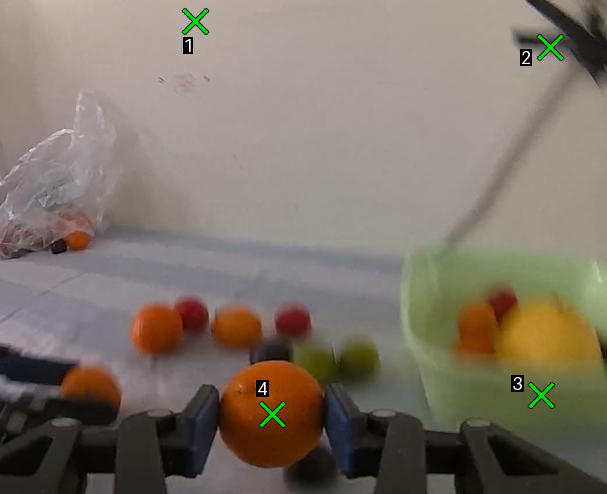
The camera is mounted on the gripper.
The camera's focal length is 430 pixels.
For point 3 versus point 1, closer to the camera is point 3.
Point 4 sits 0.117 meters from the camera.
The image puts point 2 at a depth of 0.358 meters.
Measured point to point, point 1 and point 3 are 0.548 meters apart.
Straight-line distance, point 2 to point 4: 0.439 meters.
